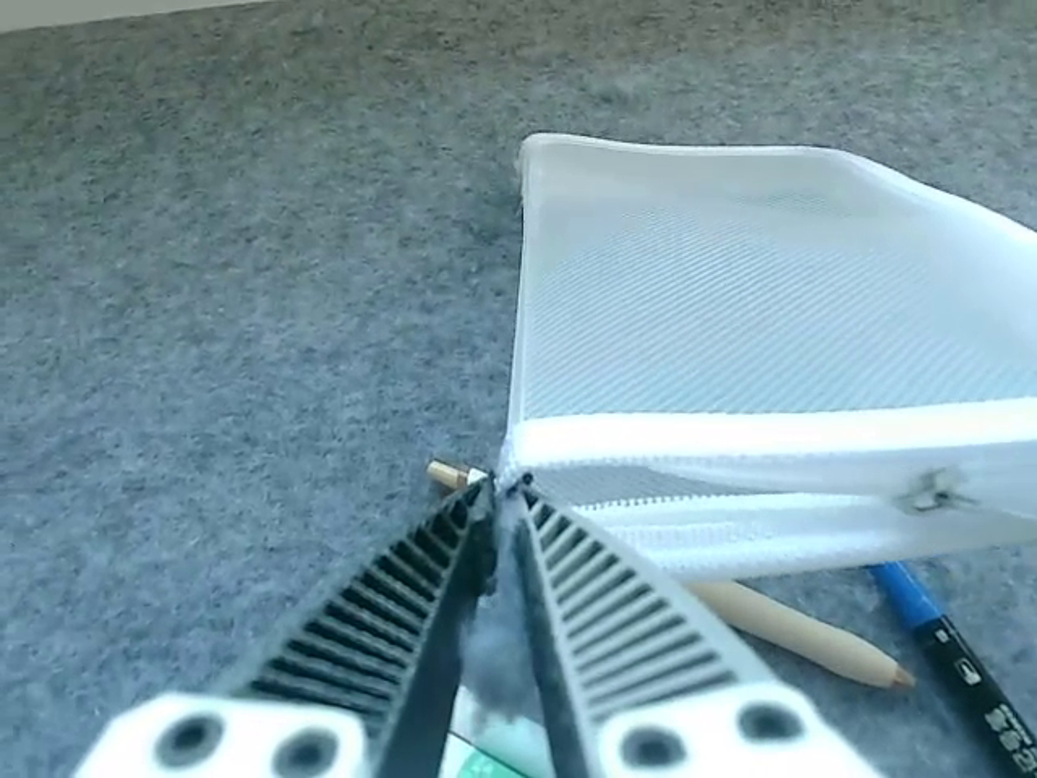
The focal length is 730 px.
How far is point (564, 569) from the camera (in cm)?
10.2
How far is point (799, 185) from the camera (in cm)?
26.8
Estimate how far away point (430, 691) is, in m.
0.092
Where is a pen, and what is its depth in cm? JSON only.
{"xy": [977, 696], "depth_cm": 17.5}
